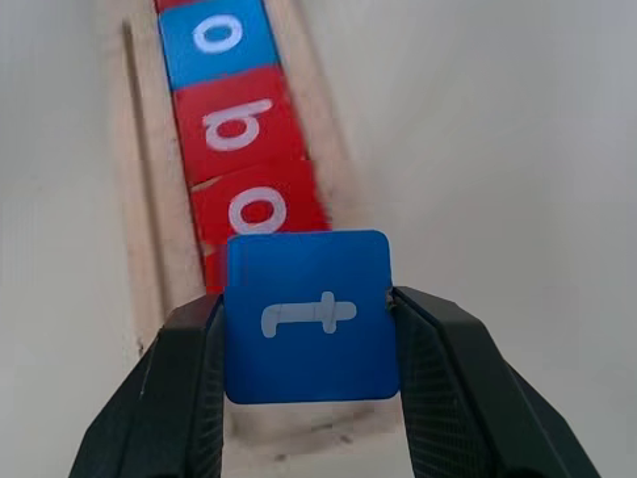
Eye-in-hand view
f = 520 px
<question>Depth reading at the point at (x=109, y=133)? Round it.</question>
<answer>Looks like 0.16 meters.</answer>
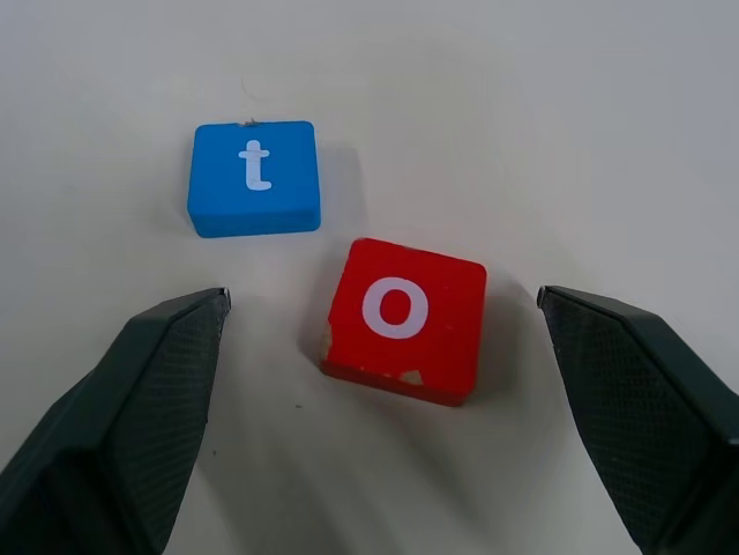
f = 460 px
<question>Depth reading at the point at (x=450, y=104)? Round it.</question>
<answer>Looks like 0.14 meters.</answer>
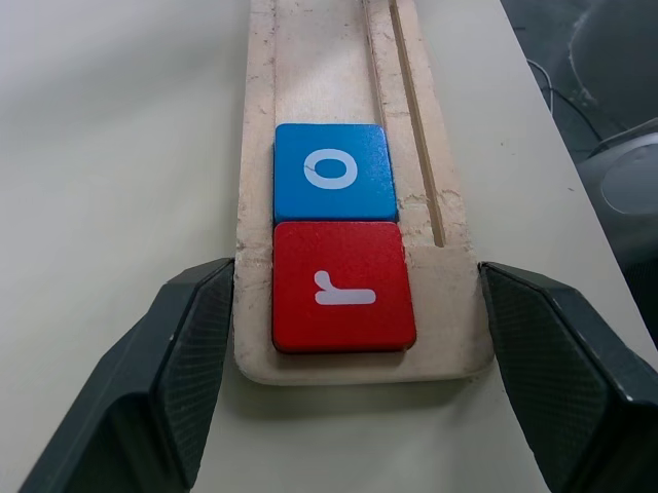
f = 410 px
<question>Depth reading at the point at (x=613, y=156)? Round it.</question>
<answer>Looks like 0.29 meters.</answer>
